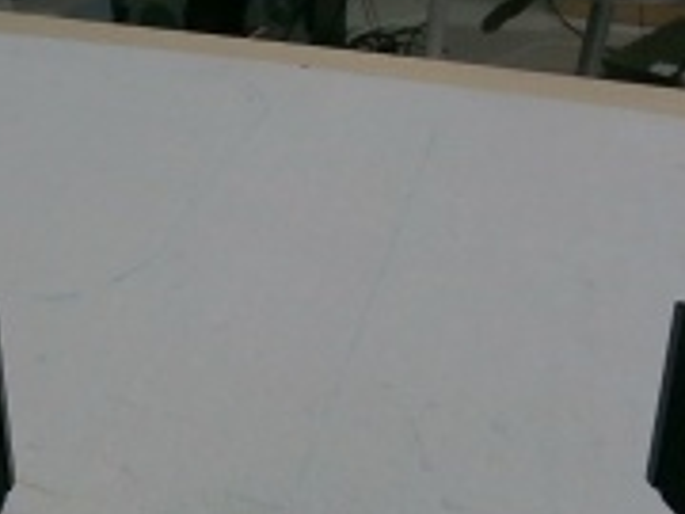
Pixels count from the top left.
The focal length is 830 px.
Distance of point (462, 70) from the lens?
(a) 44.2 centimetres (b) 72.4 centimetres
a
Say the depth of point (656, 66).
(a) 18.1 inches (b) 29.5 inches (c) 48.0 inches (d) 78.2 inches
d
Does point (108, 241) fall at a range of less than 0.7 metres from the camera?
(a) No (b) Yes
b
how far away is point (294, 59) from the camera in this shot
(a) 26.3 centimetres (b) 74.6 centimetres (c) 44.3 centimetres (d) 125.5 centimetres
c
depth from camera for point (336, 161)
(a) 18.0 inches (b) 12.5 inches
b
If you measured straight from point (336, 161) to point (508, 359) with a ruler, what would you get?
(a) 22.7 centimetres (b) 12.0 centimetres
b
